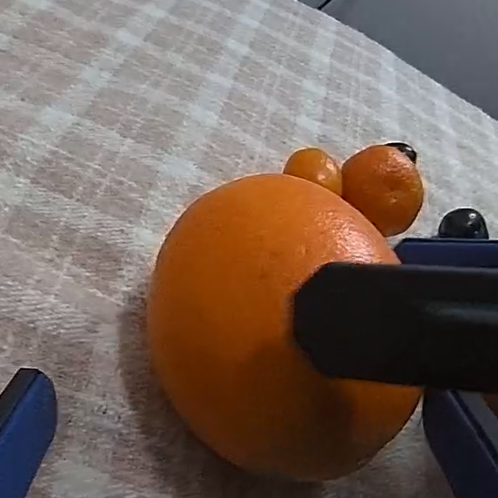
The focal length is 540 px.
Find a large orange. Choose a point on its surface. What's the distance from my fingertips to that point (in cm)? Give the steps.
Where the fingertips would meet: at (239, 369), depth ≈ 13.1 cm
Large orange: at (233, 261), depth ≈ 10.6 cm
Forward = object depth − fingertip depth = 10.6 − 13.1 = -2.5 cm
Right of the fingertips ≈ -0.1 cm
Down from the fingertips ≈ -2.8 cm
Distance = √(forward² + right² + down²) = √((-2.5)² + (-0.1)² + (-2.8)²) = 3.8 cm
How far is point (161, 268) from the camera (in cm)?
11.7
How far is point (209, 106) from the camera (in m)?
0.23
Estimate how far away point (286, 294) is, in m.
0.10
